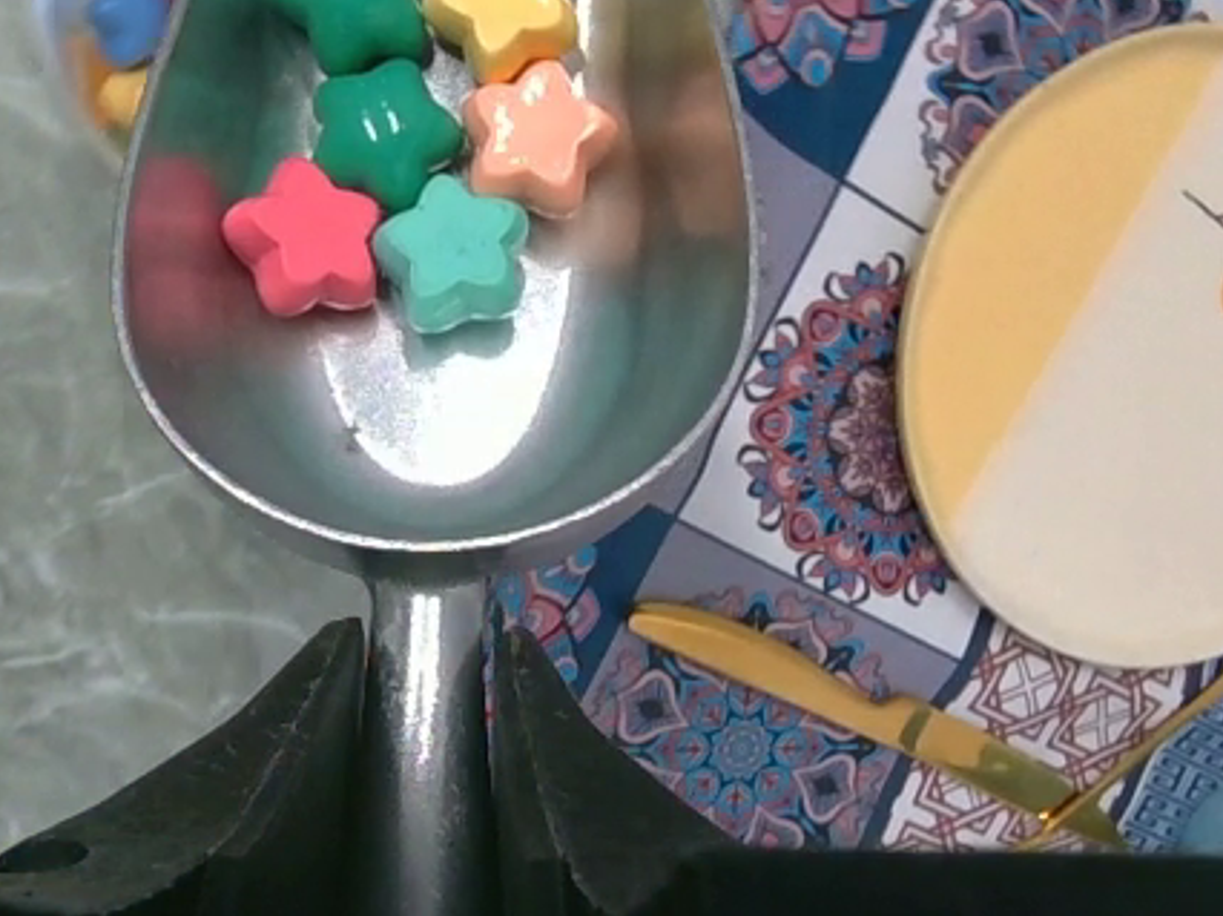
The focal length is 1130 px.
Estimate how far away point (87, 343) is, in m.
0.31
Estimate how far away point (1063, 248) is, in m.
0.36
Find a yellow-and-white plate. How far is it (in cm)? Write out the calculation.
Location: (1129, 363)
Edge pixels: (1131, 41), (1131, 664)
Size in the image = 664 - 41 = 623 px
True size ≈ 20.2 cm
Distance from the camera = focal length · true size / size in the image = 1130 · 20.2 / 623 = 36.6 cm
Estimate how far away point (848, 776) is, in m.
0.38
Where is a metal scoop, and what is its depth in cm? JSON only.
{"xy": [429, 463], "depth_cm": 15.5}
